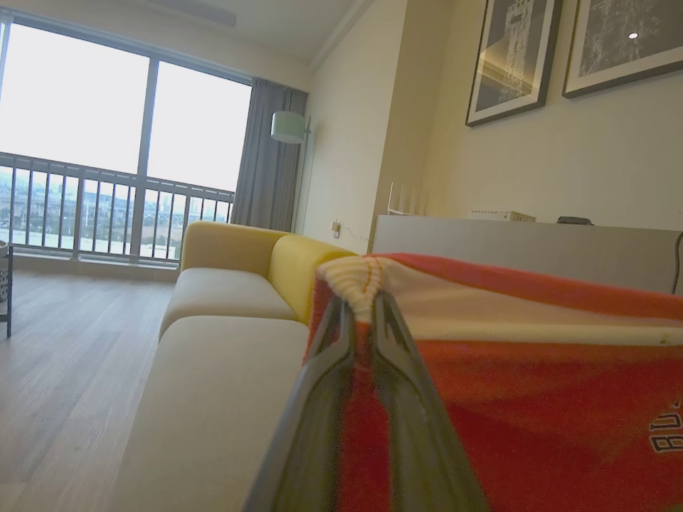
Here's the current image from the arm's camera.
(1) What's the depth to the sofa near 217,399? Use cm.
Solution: ~79.5 centimeters
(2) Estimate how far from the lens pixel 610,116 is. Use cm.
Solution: ~106.0 centimeters
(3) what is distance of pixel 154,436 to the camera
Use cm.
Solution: ~65.3 centimeters
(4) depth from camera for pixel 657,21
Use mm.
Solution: ~936 millimeters
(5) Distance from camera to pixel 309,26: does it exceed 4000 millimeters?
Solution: no
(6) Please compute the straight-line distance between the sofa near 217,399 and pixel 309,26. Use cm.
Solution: ~324.6 centimeters
